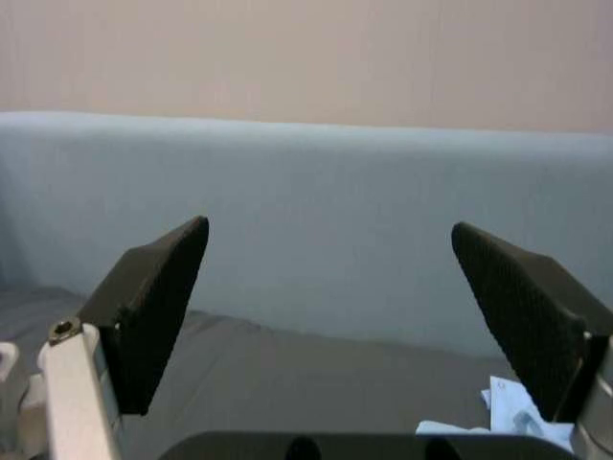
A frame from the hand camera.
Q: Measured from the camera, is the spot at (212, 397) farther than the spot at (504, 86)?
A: No.
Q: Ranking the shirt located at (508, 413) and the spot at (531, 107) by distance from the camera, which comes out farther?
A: The spot at (531, 107).
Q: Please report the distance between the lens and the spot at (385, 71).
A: ~756 mm.
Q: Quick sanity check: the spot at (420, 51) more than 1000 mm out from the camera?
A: No.
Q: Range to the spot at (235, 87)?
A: ~815 mm.
